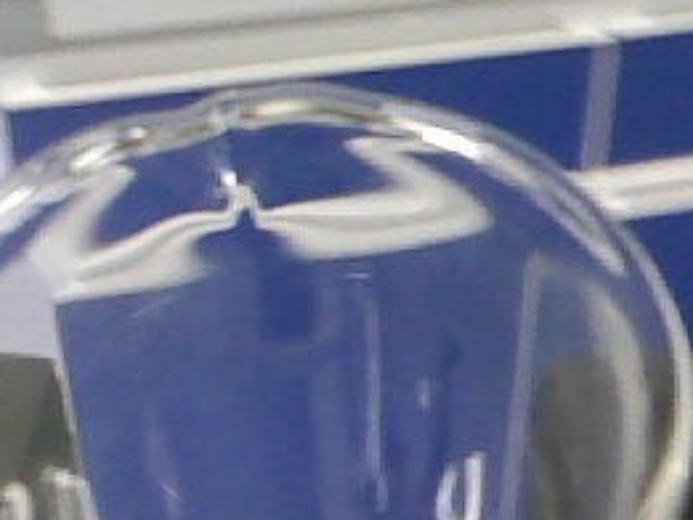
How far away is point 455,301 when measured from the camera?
11.9cm

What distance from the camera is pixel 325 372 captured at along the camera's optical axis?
0.123 meters

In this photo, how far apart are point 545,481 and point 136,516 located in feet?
0.117

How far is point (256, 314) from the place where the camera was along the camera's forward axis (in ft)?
0.401

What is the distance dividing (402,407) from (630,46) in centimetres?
74.7

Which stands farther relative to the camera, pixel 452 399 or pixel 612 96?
pixel 612 96

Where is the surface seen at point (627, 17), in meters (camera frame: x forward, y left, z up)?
(0.824, -0.177, 0.153)

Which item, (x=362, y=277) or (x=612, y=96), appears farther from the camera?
(x=612, y=96)

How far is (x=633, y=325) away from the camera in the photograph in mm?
107

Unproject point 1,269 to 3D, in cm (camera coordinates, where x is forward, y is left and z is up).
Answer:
(11.3, 3.0, -0.1)

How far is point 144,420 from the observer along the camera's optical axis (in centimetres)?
12.1

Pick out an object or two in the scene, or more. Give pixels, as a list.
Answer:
- clear beaker [269,354]

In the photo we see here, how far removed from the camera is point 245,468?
0.123 metres

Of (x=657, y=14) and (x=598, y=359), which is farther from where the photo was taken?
(x=657, y=14)

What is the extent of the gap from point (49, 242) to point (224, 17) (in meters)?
0.664

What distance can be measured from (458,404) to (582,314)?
16 millimetres

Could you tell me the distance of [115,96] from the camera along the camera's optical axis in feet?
2.521

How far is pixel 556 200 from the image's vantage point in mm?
115
